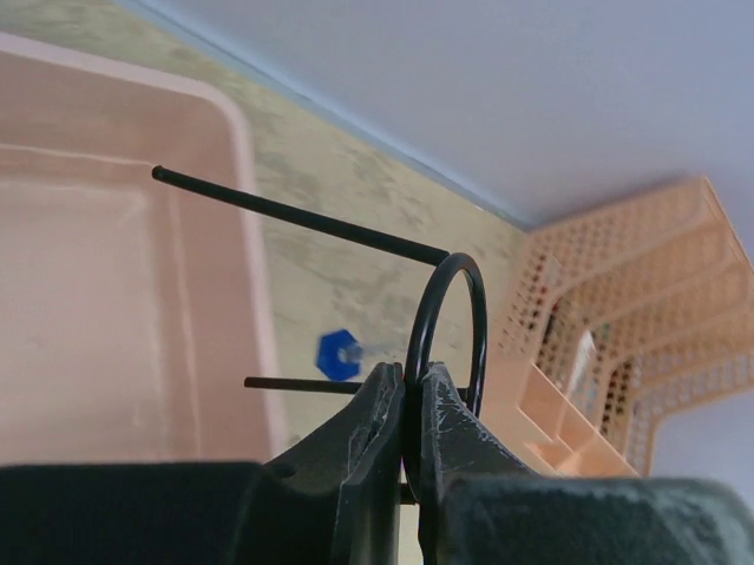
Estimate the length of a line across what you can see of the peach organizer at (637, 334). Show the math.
Physical span ≈ 36.5 cm
Opposite edges: (558, 223), (659, 424)
Span in pixels = √((659 - 558)² + (424 - 223)²) = 225 px
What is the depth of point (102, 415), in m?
0.370
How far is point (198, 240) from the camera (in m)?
0.374
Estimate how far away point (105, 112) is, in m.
0.318
